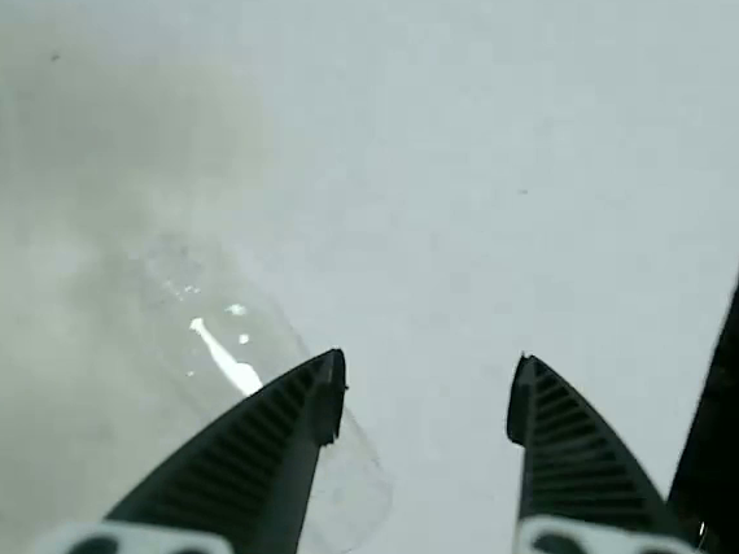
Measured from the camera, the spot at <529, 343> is 25.8cm away.
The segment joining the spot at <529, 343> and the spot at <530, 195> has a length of 6.6cm.
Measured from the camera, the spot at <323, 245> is 19.8cm away.
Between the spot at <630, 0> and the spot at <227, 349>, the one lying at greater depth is the spot at <630, 0>.
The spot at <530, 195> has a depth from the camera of 23.8cm.
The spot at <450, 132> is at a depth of 21.2cm.
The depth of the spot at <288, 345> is 20.0cm.
